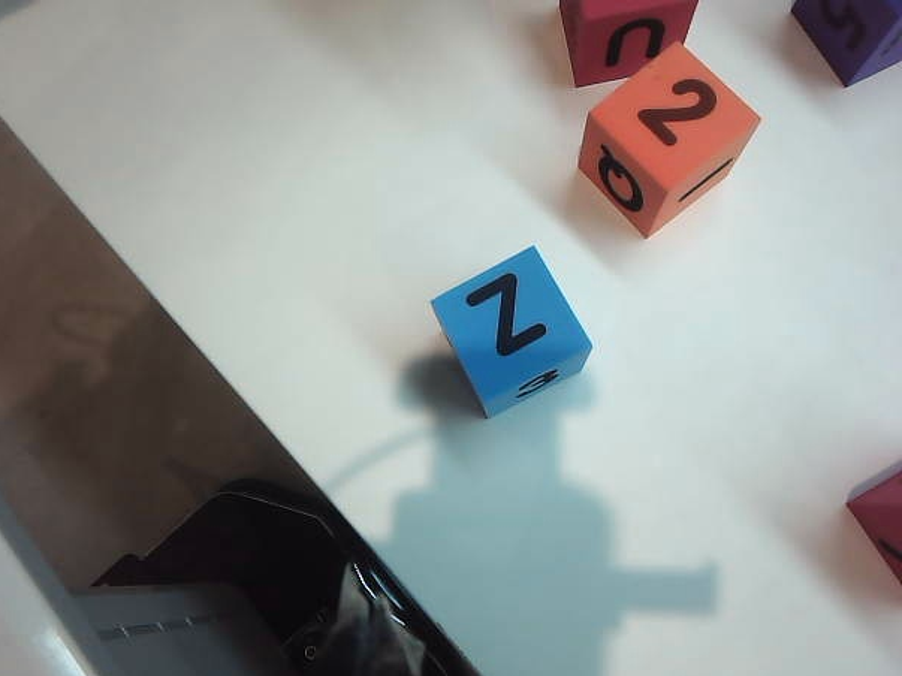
In a y-up frame laid over the photo, is the y component of the offset vector from the red block at (614, 36) toward the blue block at (515, 332) positive or negative?
negative
If a divider is placed between the blue block at (515, 332) and the orange block at (670, 133), on which side of it in the image does the blue block at (515, 332) end up, left or right?
left
To set a sponge in the opposite half of the image from the red block at (614, 36), should the robot put it in the left or right half?
left
If I pad the canvas so the purple block at (857, 33) ends up centred, which side needs the extra padding, right or left?
right
Swiping the purple block at (857, 33) away from the gripper: left or right, from the camera's view?
right
If a flashlight at the orange block at (670, 133) were aimed straight at the blue block at (515, 332), which way across the photo would its beam point, left or right?
left
